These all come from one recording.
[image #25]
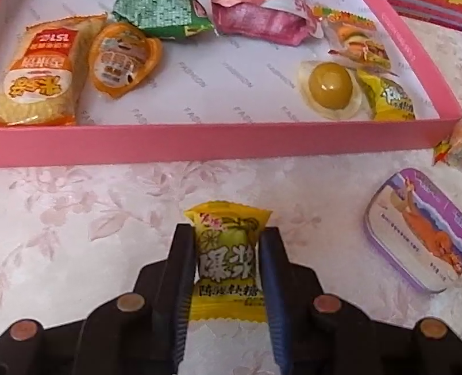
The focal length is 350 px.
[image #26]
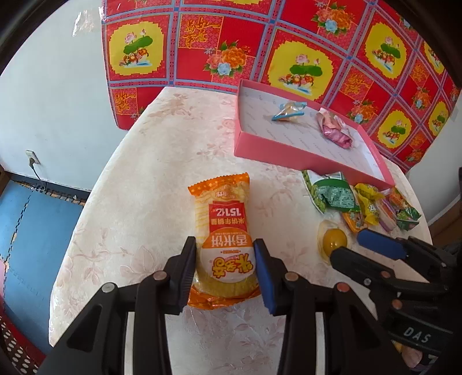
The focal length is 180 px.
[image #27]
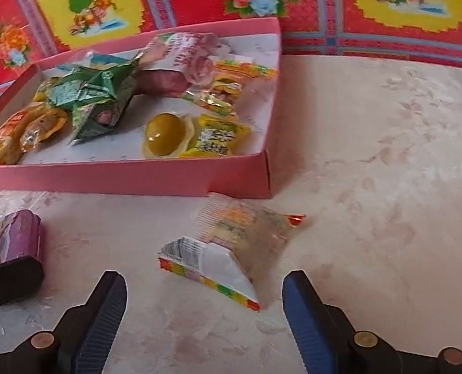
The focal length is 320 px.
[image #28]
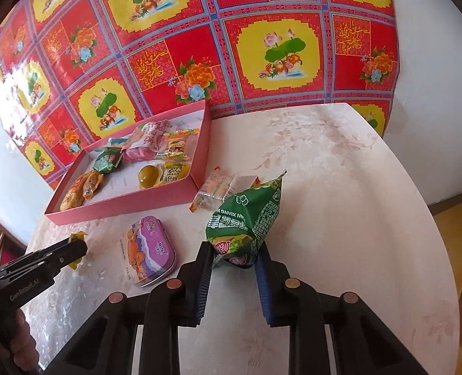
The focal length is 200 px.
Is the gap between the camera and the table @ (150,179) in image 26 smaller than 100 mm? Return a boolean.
false
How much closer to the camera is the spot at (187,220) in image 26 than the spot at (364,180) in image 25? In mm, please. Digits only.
37
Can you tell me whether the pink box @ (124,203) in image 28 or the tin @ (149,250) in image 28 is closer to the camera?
tin
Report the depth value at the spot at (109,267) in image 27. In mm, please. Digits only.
153
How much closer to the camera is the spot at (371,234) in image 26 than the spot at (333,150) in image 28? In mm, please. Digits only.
56
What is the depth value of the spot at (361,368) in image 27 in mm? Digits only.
66
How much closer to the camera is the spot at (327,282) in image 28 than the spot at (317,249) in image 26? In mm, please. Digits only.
38
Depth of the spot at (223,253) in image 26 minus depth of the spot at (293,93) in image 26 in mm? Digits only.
-161
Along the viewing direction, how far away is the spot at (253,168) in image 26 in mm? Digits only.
184
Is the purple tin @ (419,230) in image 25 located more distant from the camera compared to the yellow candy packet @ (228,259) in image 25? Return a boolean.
true
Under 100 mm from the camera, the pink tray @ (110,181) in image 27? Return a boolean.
false
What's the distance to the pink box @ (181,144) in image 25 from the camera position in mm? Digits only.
146
